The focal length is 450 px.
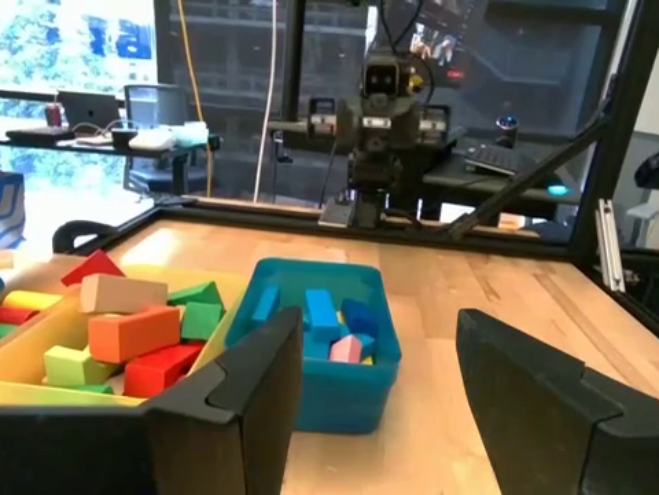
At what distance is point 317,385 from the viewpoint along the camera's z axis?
30.6 centimetres

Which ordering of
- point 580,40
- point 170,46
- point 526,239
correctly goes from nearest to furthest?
point 526,239 < point 580,40 < point 170,46

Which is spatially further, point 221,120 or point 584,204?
point 221,120

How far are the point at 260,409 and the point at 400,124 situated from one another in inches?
20.43

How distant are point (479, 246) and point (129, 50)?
9.949ft

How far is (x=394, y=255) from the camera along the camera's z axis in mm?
704

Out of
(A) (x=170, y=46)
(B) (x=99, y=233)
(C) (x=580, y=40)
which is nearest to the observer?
(B) (x=99, y=233)

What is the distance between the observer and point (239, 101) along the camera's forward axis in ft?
9.72

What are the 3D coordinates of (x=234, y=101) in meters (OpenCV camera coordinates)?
(-0.635, -0.973, 2.966)

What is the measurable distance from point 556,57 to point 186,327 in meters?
3.04

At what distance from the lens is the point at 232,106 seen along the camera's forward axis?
2.98 m

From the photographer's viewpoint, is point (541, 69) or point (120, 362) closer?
point (120, 362)

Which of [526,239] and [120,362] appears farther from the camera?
[526,239]

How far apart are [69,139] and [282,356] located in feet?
7.77

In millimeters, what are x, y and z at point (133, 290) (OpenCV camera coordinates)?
(-154, 34, 348)

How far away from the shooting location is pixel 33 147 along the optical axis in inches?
79.51

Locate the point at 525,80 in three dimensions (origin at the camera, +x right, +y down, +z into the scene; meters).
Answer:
(1.211, -1.032, 2.745)

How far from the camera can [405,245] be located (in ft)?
2.47

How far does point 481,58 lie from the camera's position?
2.71 meters

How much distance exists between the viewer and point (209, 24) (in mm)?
2877

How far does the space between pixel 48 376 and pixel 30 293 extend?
0.16 metres

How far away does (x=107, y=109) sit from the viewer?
7.437 feet

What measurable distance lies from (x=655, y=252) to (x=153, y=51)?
3106mm
